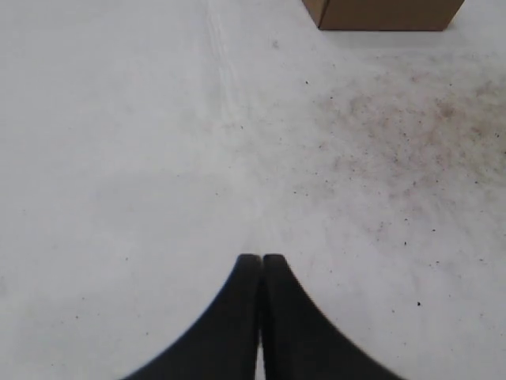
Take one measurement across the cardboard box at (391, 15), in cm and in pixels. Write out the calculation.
Actual size ~ 15.4 cm
Edge pixels: (311, 15), (454, 15)
Apparent size = 454 - 311 = 143 px
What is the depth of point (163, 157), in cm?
25.1
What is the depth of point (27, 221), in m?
0.21
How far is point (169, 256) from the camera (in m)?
0.21
